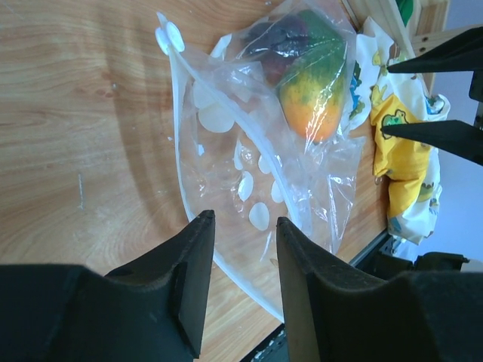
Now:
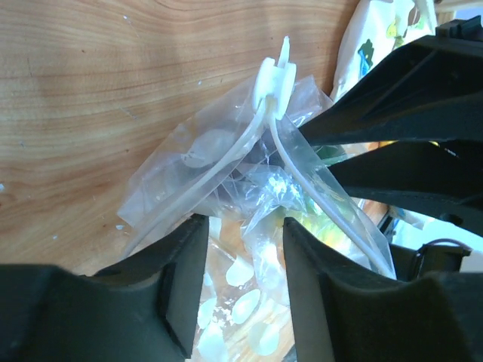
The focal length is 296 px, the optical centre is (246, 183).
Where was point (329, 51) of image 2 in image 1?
hidden
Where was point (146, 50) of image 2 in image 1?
[199, 32]
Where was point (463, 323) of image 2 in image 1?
on the gripper
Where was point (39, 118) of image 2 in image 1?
[139, 54]
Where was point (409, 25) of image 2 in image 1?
[391, 57]
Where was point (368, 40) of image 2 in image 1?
[356, 62]
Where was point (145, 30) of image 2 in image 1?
[200, 21]
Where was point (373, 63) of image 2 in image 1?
[361, 80]
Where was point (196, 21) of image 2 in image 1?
[231, 23]
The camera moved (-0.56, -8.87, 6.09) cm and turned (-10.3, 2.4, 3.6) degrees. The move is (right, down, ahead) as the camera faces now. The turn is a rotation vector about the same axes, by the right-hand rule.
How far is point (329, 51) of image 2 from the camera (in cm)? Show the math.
Match in image 1: hidden, so can't triangulate
Depth by eye ≈ 27.6 cm
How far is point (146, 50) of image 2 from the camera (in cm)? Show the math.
Match in image 1: (199, 32)
Lens distortion: small
Corrected for the turn = (199, 32) rotated by (10.3, -2.4, -3.6) degrees = (167, -40)
Parallax in y = -40 - 50 = -90 px
Pixels from centre = -40 - 183 = -223 px
Depth = (focal length · move down - pixels from centre · move ahead) / parallax = (296 · (-8.87) - (-223) · 6.09) / (-90) = (-2625.52 - (-1358.07)) / (-90) = -1267.45 / (-90) = 14.1 cm
